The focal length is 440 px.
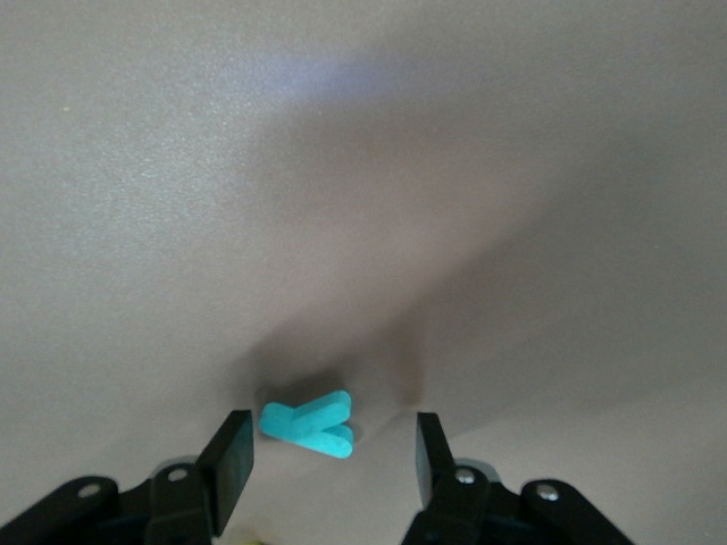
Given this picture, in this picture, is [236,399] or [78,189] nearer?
[78,189]

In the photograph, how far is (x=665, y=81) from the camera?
129 millimetres

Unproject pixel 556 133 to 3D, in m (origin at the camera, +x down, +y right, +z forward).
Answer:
(-0.043, 0.058, 0.133)

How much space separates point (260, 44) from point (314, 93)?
20 millimetres

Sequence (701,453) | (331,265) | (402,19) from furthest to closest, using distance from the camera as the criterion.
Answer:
(701,453) → (331,265) → (402,19)

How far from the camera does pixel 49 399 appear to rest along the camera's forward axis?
0.161m

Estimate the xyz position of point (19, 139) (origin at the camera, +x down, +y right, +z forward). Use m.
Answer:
(-0.042, -0.107, 0.134)

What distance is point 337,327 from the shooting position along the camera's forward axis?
5.99 inches

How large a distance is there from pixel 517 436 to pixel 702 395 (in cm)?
6.9

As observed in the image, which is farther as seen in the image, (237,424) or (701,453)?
(701,453)

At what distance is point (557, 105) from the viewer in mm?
131

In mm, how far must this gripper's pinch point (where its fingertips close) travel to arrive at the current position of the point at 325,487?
26

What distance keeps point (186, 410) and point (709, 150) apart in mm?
196

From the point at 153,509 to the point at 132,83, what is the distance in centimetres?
11.7

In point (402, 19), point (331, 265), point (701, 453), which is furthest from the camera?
point (701, 453)

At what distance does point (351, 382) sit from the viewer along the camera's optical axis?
158 mm

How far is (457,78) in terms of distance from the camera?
0.129m

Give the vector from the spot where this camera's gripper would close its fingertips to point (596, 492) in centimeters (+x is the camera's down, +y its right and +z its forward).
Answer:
(2.7, 10.3, 0.9)

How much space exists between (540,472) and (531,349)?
5.4cm

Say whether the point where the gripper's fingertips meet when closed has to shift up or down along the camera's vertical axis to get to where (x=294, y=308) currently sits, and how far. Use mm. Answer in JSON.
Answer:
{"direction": "up", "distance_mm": 48}

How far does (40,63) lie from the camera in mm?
128

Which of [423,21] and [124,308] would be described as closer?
[423,21]

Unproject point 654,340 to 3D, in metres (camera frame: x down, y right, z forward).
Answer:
(0.023, 0.102, 0.154)

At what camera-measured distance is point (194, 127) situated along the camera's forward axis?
0.436 feet

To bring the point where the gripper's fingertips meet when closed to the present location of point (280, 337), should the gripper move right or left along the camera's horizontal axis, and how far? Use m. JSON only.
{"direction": "left", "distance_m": 0.019}

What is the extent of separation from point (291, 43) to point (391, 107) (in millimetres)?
34

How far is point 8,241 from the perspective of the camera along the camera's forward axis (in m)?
0.143
